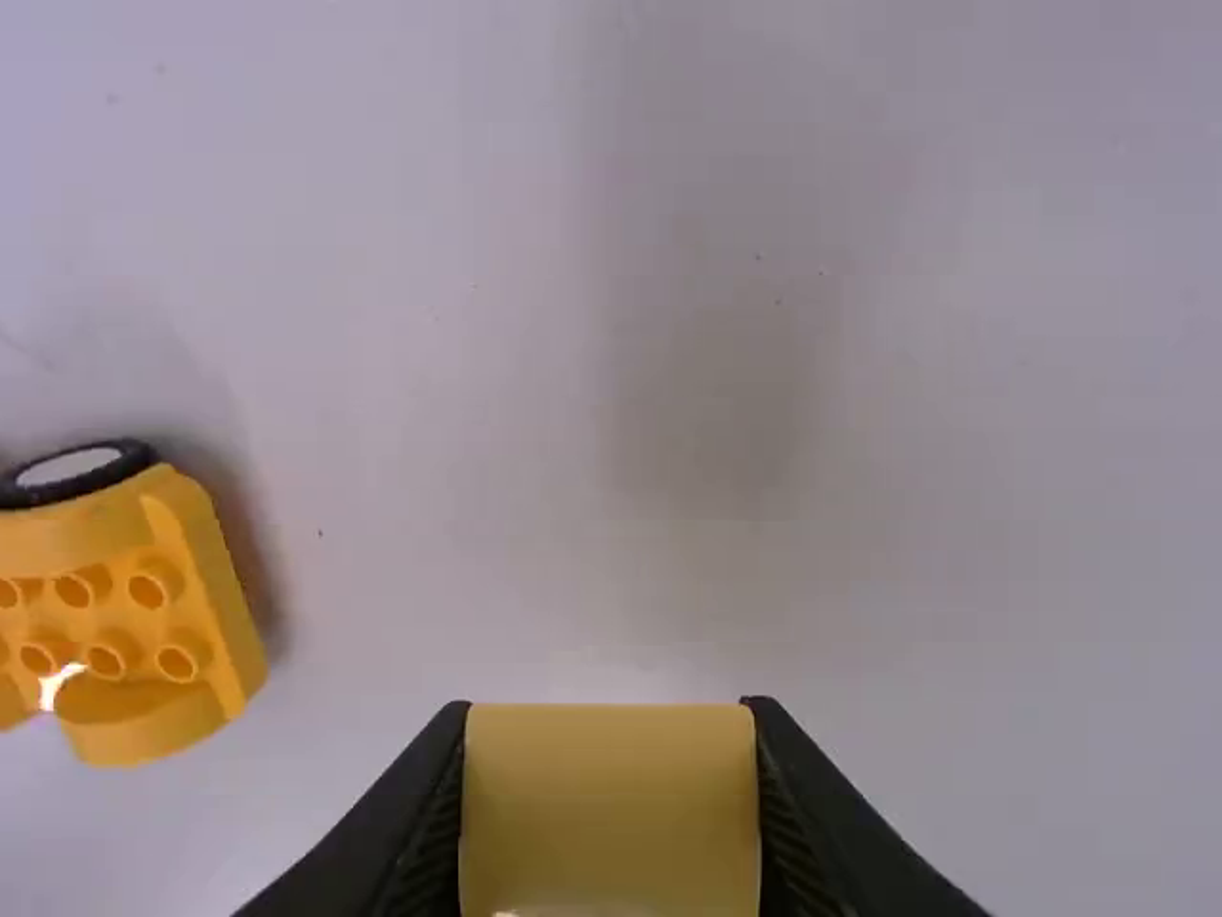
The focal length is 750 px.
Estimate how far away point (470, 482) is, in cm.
14.2
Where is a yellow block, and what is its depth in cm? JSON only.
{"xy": [600, 810], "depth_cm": 8.0}
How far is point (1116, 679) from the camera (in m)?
0.14
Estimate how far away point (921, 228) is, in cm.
11.2
